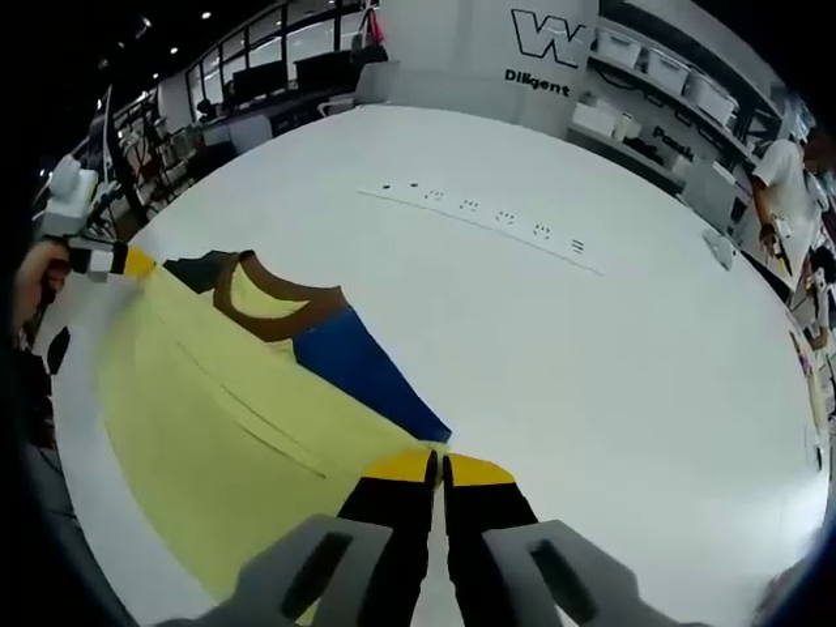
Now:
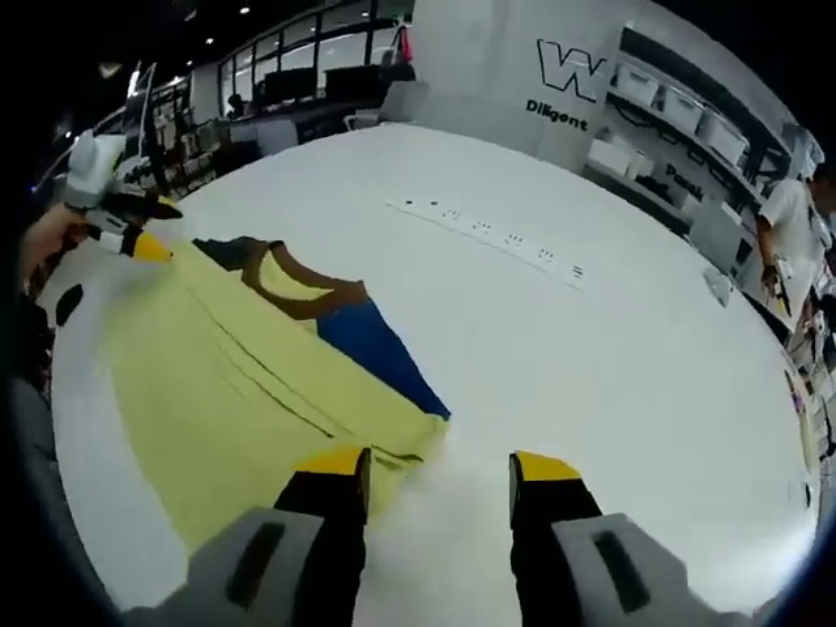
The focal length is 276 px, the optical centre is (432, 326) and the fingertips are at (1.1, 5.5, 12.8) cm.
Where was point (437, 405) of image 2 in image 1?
[434, 424]
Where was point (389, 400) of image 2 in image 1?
[376, 427]
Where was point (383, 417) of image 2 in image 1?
[371, 448]
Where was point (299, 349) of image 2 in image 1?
[274, 377]
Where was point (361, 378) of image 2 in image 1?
[342, 404]
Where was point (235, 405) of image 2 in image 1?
[217, 446]
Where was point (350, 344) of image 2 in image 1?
[329, 363]
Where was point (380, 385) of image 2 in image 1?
[364, 411]
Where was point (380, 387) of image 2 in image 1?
[364, 412]
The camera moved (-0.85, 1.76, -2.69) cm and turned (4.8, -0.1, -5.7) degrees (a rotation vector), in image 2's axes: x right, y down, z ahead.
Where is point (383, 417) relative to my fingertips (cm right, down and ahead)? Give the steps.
Match in image 1: (371, 448)
Lens distortion: too large to triangulate
Depth by eye ≈ 15.0 cm
Right of the camera ≈ -2.8 cm
Down from the camera ≈ 5.2 cm
Offset = (right, down, depth) - fingertips = (-2.8, 5.2, 15.0) - (1.1, 5.5, 12.8) = (-3.9, -0.3, 2.2) cm
Between the fingers? no
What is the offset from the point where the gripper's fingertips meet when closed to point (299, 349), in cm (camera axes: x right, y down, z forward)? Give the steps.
Match in image 1: (274, 377)
Lens distortion: significant, but it mostly cancels in the depth
Corrected for the turn = (274, 377) rotated by (-4.8, 0.1, 5.7) degrees = (266, 385)
Disparity in y = 385 - 349 = 36 px
Pixels from centre = 385 - 326 = 59 px
Depth = (focal length * move down - pixels from centre * move ahead) / disparity = (276 * 1.76 - 59 * (-2.69)) / 36 = (485.76 - (-158.71)) / 36 = 644.47 / 36 = 17.9 cm
Right of the camera ≈ -9.4 cm
Down from the camera ≈ 1.6 cm
Offset = (right, down, depth) - fingertips = (-9.4, 1.6, 17.9) - (1.1, 5.5, 12.8) = (-10.5, -3.9, 5.1) cm
Between the fingers? no
